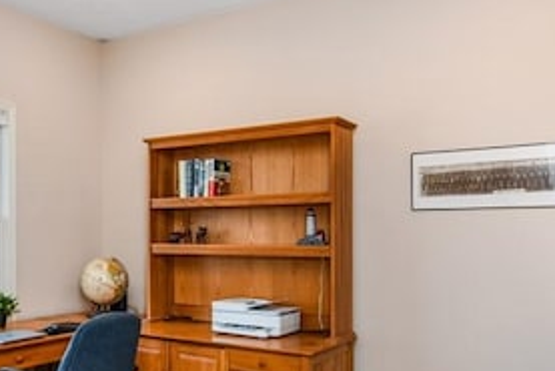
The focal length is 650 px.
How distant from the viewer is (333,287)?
359cm

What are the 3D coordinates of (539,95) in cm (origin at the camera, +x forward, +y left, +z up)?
(344, -122, 42)

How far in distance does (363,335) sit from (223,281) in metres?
0.94

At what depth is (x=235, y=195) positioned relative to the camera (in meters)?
4.01

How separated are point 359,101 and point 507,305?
134 centimetres

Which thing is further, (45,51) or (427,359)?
(45,51)

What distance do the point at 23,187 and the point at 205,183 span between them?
1.20 m

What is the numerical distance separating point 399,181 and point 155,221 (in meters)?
1.55

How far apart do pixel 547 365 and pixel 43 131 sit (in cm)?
323

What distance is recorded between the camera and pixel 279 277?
13.1 ft

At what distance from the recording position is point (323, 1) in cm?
401

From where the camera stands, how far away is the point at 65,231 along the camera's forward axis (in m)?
4.38

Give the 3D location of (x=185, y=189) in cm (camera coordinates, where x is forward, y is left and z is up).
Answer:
(409, 59, -3)

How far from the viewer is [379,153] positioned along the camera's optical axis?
3.81 meters

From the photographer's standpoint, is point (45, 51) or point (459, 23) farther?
point (45, 51)

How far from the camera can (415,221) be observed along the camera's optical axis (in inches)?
145

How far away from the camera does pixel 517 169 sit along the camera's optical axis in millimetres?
3463

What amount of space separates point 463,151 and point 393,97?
485 millimetres

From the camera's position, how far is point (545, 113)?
343 centimetres

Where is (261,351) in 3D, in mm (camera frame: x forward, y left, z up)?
(3329, 92, -850)

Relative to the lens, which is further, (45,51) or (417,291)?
(45,51)
